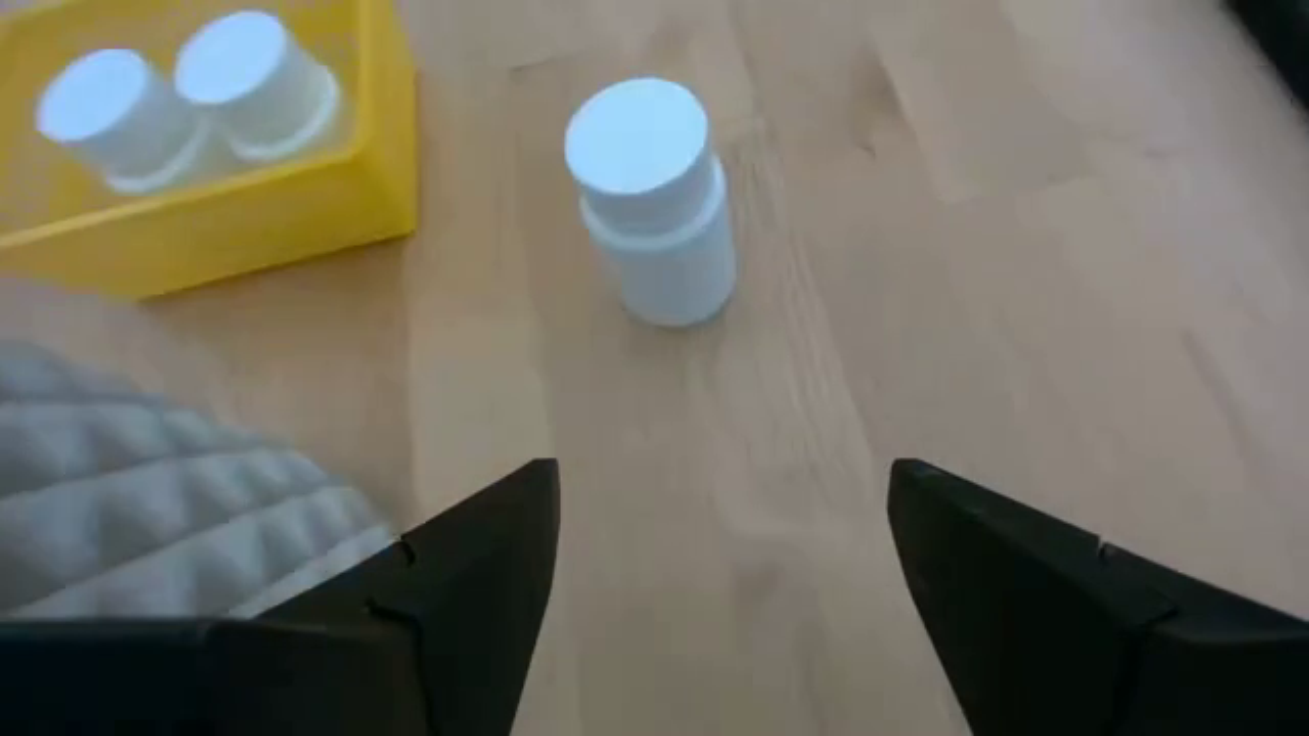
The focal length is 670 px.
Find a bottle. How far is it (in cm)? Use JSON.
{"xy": [639, 150], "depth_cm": 16.2}
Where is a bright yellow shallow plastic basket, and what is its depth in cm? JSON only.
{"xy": [103, 242], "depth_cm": 21.5}
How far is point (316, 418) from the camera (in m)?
0.228
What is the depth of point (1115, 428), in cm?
18.5
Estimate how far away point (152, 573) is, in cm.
11.6
